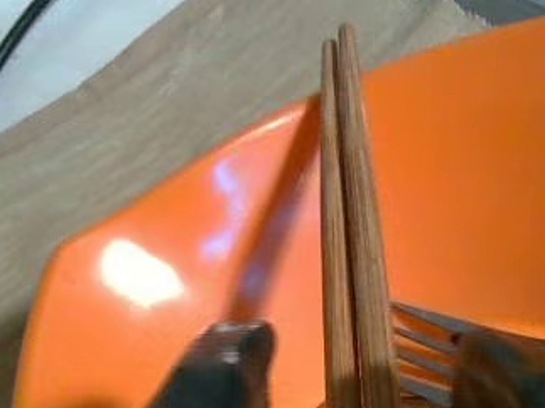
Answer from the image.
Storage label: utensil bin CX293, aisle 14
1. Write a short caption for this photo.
Wooden chopsticks against bright orange
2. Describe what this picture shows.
A close-up shows two wooden chopsticks side by side in front of a shiny orange surface, with fork tines beside them and dark, blurry gripper fingers at the bottom edge.
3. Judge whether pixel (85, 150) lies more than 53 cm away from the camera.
Nope
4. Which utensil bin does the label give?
The label gives utensil bin CX293.
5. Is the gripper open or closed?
Open, with its fingers apart
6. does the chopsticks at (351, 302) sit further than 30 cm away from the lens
Nope
